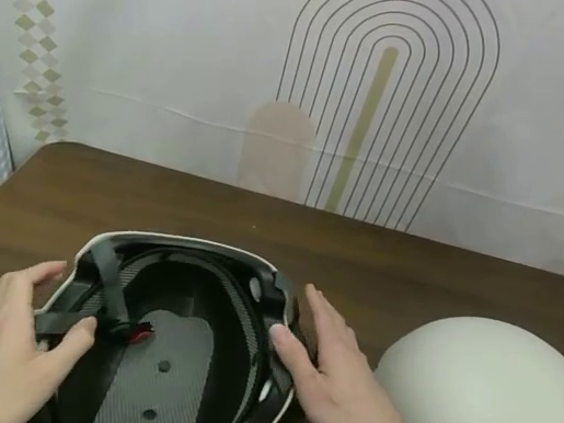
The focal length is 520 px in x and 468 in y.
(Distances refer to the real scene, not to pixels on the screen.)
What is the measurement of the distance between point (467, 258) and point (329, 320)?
368 millimetres

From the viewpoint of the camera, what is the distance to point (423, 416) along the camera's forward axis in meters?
0.538

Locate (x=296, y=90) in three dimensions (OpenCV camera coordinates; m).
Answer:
(0.019, -0.173, 0.660)

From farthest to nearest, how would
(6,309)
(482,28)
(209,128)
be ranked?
(209,128), (482,28), (6,309)

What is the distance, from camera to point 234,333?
0.543 meters

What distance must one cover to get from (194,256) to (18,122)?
40.4 centimetres

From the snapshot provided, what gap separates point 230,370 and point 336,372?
131 millimetres

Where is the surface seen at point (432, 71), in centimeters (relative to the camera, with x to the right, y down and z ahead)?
(18.1, -18.5, 60.7)

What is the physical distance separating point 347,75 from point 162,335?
39.4 centimetres

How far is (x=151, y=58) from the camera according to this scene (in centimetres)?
66.8

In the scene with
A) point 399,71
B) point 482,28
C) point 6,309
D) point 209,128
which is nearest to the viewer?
point 6,309

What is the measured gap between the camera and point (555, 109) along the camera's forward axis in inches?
23.60

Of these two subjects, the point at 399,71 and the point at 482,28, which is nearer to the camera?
the point at 482,28

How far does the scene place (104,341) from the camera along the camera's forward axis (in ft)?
1.671

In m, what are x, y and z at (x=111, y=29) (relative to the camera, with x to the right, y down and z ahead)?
(-0.218, -0.257, 0.643)

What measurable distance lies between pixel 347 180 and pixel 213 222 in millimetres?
203

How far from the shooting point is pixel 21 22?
0.623 metres

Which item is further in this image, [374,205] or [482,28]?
[374,205]

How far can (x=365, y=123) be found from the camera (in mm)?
681

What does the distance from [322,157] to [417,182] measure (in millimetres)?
139

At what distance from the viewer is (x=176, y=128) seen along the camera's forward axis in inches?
29.30

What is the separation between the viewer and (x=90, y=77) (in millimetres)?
709
